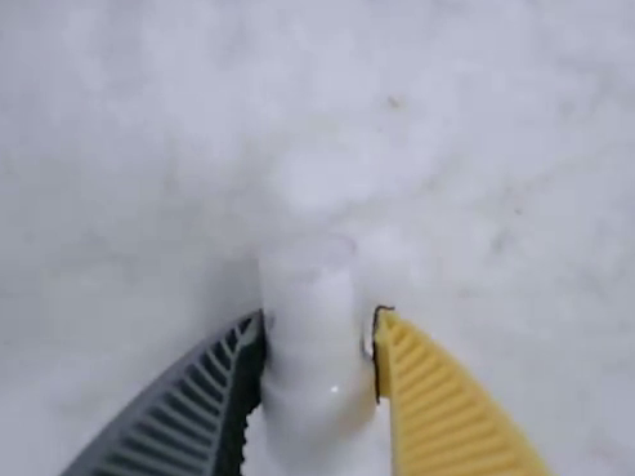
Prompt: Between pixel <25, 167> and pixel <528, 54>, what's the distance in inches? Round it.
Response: 5 in.

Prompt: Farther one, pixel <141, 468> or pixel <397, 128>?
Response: Pixel <397, 128>.

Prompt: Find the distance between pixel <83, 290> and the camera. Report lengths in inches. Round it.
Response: 6 in.

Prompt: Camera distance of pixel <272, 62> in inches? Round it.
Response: 5 in.

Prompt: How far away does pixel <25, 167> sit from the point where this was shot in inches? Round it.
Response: 5 in.

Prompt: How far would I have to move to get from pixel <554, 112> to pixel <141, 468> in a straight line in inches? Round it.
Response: 4 in.

